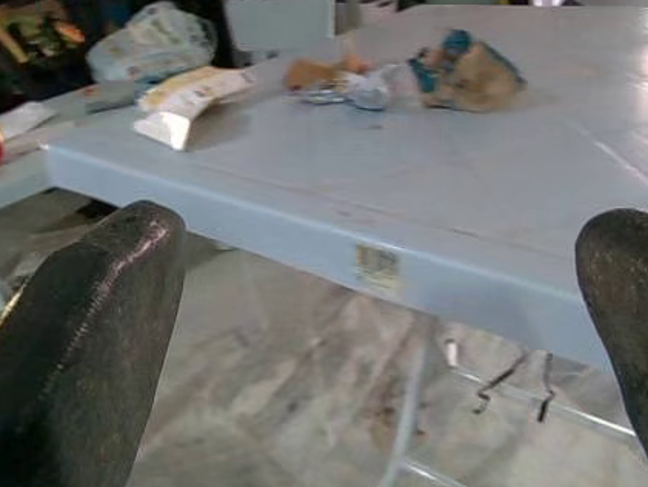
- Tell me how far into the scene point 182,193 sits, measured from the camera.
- around 451 mm
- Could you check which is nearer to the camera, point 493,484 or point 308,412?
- point 493,484
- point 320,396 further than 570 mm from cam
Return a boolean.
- true
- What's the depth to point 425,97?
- around 547 mm
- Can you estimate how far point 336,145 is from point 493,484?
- around 786 mm
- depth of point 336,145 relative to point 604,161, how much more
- around 71 mm
